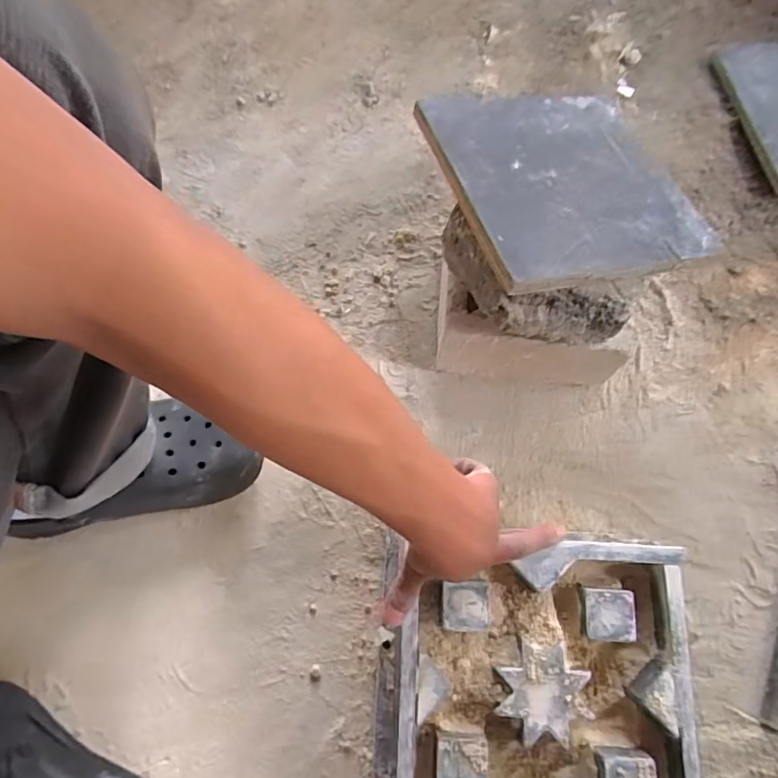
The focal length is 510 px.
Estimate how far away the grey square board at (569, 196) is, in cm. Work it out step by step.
Endpoints: (416, 103), (721, 248)
Real size: about 33.8 cm
Size in pixels = sqrt((721 - 416)^2 + (248 - 103)^2) = 338 px
Depth = focal length * real size / size in pixels = 510 * 33.8 / 338 = 51.0 cm
